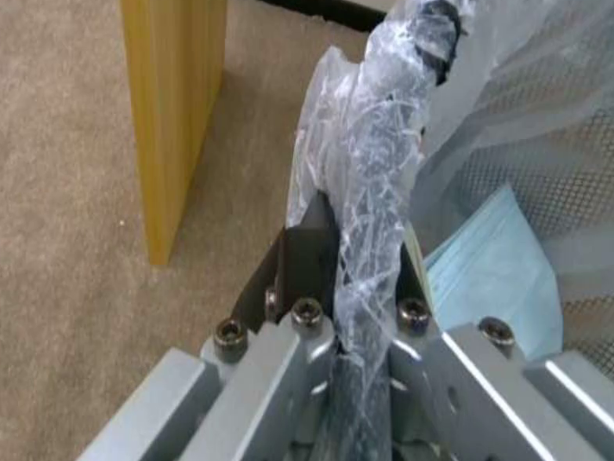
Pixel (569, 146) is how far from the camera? Around 194 millimeters.
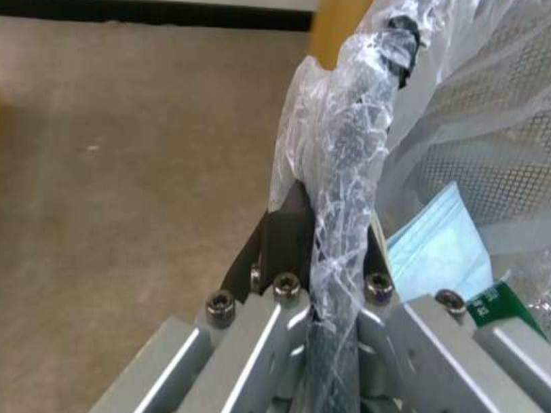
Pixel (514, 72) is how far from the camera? Around 171 millimeters.
